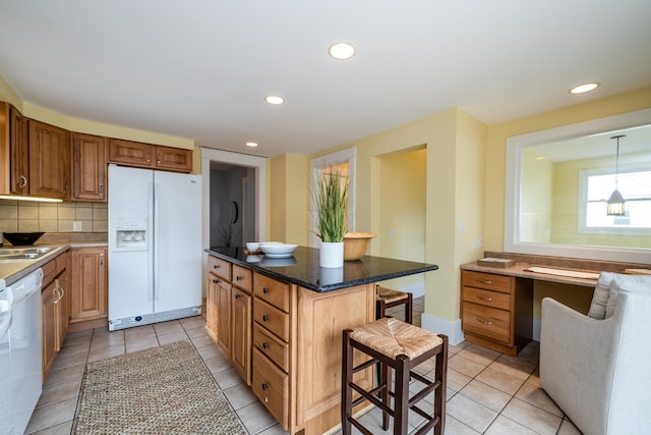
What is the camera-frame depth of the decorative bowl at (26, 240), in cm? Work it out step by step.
Edges: (3, 234), (44, 233)
Real size parallel to the image plane ≈ 40.3 cm
Apparent size = sqrt((44 - 3)^2 + (234 - 233)^2) = 41 px
Focal length ≈ 280 px
Depth = focal length * real size / apparent size = 280 * 40.3 / 41 = 275.2 cm
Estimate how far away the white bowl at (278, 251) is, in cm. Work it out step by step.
Edges: (260, 247), (297, 247)
Real size parallel to the image plane ≈ 28.8 cm
Apparent size = 297 - 260 = 37 px
Depth = focal length * real size / apparent size = 280 * 28.8 / 37 = 217.9 cm
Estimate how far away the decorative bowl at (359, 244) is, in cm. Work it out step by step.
Edges: (344, 237), (374, 237)
Real size parallel to the image plane ≈ 22.1 cm
Apparent size = 374 - 344 = 30 px
Depth = focal length * real size / apparent size = 280 * 22.1 / 30 = 206.3 cm
